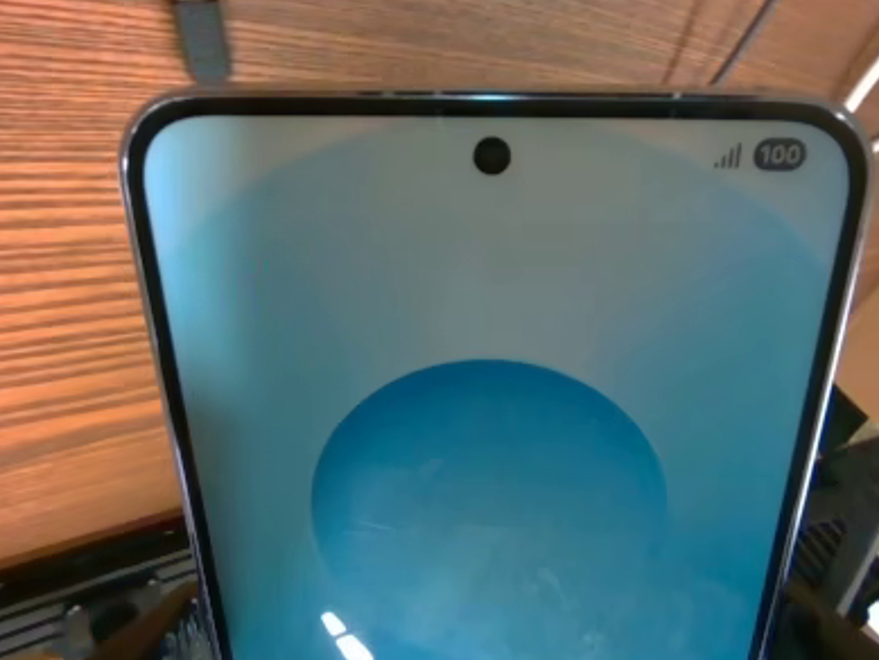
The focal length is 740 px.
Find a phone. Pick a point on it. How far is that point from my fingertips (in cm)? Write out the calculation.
Where the fingertips would meet: pixel (480, 620), depth ≈ 9.5 cm
Phone: pixel (498, 290), depth ≈ 7.4 cm
Forward = object depth - fingertip depth = 7.4 - 9.5 = -2.1 cm
Right of the fingertips ≈ 0.2 cm
Down from the fingertips ≈ -4.1 cm
Straight-line distance = √(forward² + right² + down²) = √((-2.1)² + 0.2² + (-4.1)²) = 4.6 cm
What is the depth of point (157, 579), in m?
0.370
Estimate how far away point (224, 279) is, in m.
0.074
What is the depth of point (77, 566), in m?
0.347
